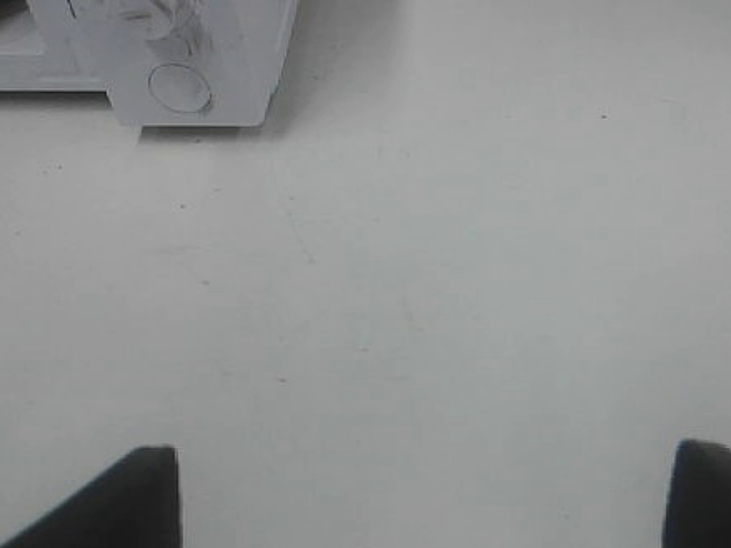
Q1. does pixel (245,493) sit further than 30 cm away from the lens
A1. yes

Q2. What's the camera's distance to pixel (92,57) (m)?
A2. Pixel (92,57) sits about 0.503 m away.

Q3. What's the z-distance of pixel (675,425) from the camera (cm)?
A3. It's 38.2 cm away.

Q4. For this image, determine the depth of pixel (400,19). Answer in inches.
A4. I'd say 24.8 in.

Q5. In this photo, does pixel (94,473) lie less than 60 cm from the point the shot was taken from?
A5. yes

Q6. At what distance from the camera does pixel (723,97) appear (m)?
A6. It's roughly 0.541 m from the lens.

